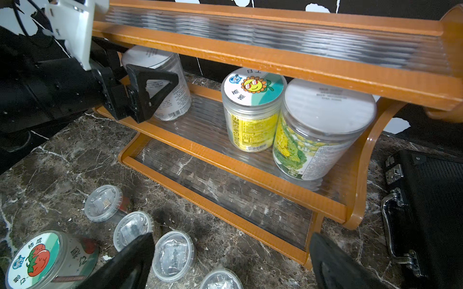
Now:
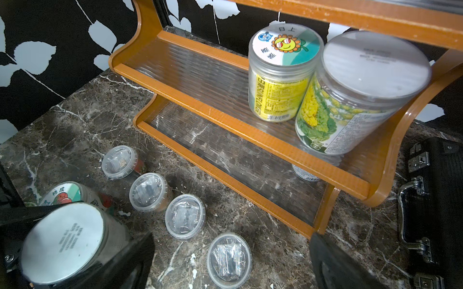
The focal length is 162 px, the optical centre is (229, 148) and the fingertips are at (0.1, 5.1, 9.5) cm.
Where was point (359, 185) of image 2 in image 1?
[336, 209]
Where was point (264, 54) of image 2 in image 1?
[235, 95]
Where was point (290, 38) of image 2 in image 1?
[257, 79]
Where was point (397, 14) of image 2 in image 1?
[334, 69]
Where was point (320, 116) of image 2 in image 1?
[291, 148]
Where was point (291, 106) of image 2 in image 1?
[266, 137]
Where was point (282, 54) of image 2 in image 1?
[251, 95]
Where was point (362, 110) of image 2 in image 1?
[324, 143]
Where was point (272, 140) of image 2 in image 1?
[252, 170]
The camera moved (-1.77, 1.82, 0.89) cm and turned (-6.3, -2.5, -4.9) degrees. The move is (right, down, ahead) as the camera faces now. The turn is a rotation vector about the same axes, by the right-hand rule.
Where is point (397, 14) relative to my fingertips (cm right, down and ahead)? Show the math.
In image 1: (334, 69)
Lens distortion: small
With the camera's turn undone = (334, 69) rotated by (6.3, 2.5, 4.9) degrees = (359, 53)
Disparity in y = 53 - 14 = 39 px
Pixels from centre = 53 - 148 = -95 px
Depth = (focal length × move down - pixels from centre × move ahead) / disparity = (162 × 1.82 - (-95) × 0.89) / 39 = (294.84 - (-84.55)) / 39 = 379.39 / 39 = 9.7 cm
Right of the camera ≈ 10.1 cm
Down from the camera ≈ -7.5 cm
Offset = (right, down, depth) - fingertips = (10.1, -7.5, 9.7) - (0.1, 5.1, 9.5) = (10.0, -12.6, 0.2) cm
Is that point where the fingertips would close? no
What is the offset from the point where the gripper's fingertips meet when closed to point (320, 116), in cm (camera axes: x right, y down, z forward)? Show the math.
In image 1: (291, 148)
Lens distortion: small
With the camera's turn undone = (291, 148) rotated by (6.3, 2.5, 4.9) degrees = (300, 136)
Disparity in x = 300 - 320 = -20 px
Pixels from centre = 300 - 229 = 71 px
Depth = (focal length × move right - pixels from centre × move ahead) / disparity = (162 × (-1.77) - 71 × 0.89) / (-20) = (-286.74 - 63.19) / (-20) = -349.93 / (-20) = 17.5 cm
Right of the camera ≈ 9.9 cm
Down from the camera ≈ -3.2 cm
Offset = (right, down, depth) - fingertips = (9.9, -3.2, 17.5) - (0.1, 5.1, 9.5) = (9.8, -8.3, 8.0) cm
Is that point where the fingertips would close? no
